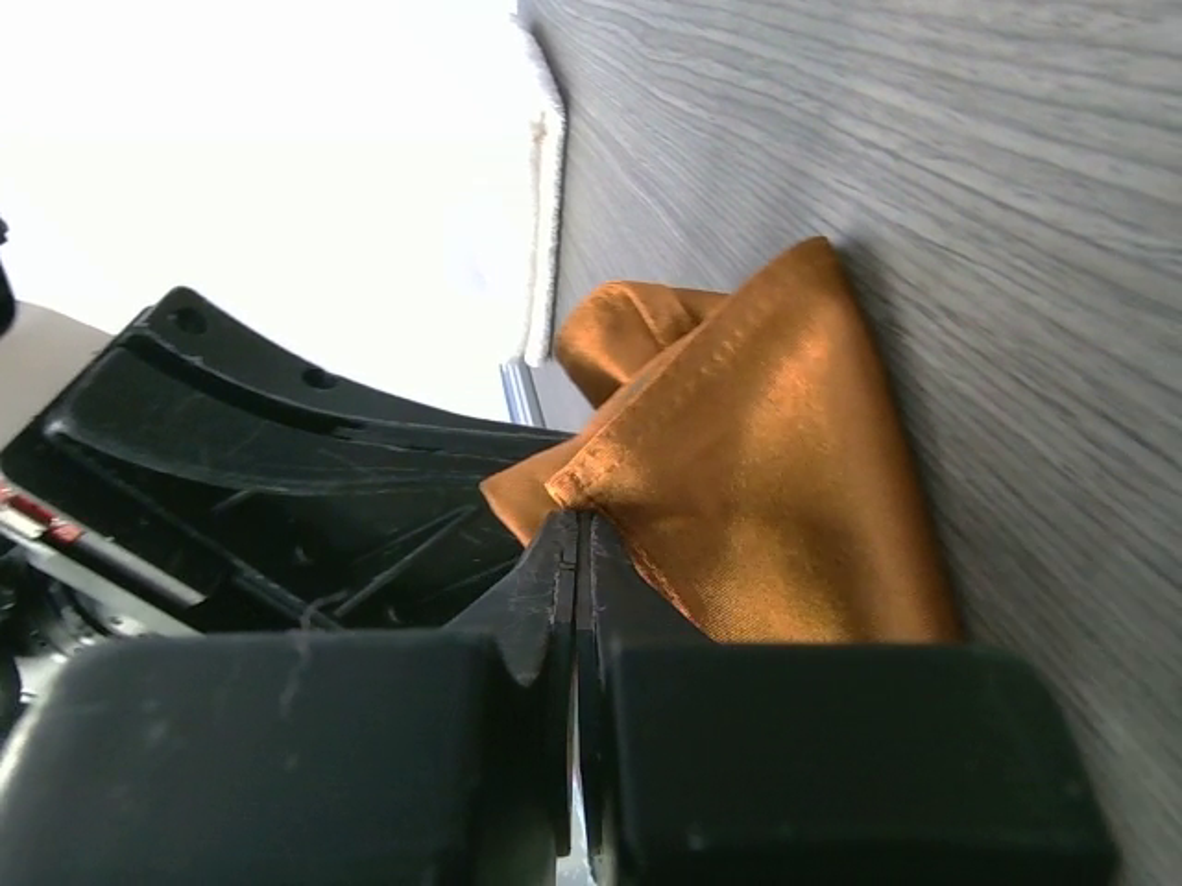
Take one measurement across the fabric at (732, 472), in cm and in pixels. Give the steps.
Physical size: about 7.6 cm
Edge pixels: (505, 522), (902, 435)
Size in the image = sqrt((902 - 505)^2 + (522 - 435)^2) = 406 px
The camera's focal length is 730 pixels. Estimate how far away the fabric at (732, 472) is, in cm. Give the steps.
Distance = focal length * physical size / size in the image = 730 * 7.6 / 406 = 13.7 cm
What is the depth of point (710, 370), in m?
0.132
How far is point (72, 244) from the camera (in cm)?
64.4
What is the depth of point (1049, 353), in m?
0.095
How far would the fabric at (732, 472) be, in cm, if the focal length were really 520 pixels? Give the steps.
Distance = focal length * physical size / size in the image = 520 * 7.6 / 406 = 9.7 cm
